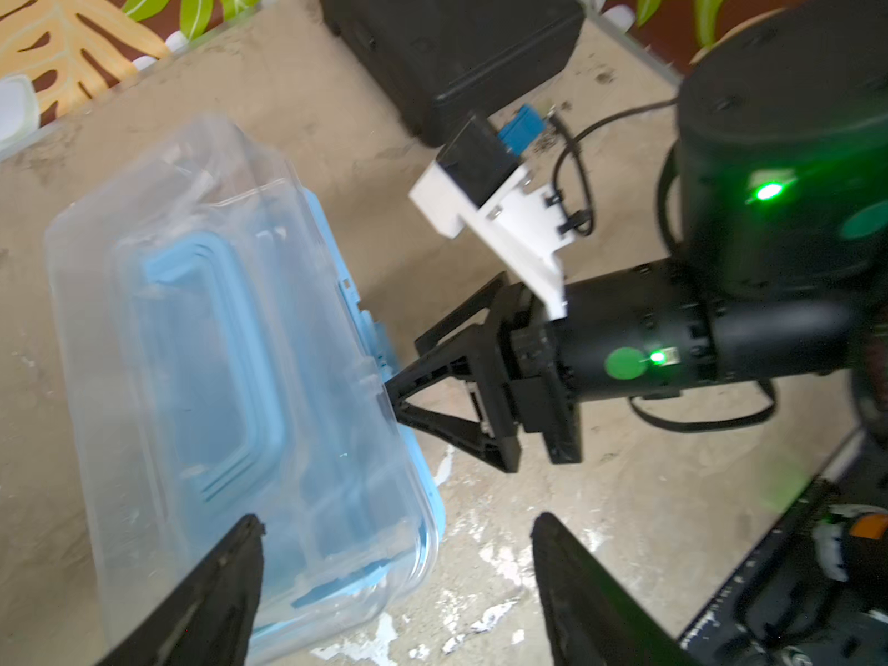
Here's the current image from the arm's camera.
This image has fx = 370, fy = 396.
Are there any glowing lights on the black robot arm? Yes, green ones.
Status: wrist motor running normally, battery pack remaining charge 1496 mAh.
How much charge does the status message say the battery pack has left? The battery pack has 1496 mAh of charge left.
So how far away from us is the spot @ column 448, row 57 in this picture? ~345 millimetres
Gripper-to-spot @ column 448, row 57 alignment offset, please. 44 millimetres to the right; 142 millimetres up
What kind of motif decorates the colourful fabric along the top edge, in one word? Leaves
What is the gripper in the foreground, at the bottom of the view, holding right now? The foreground gripper isn't holding anything; its two fingers are apart.
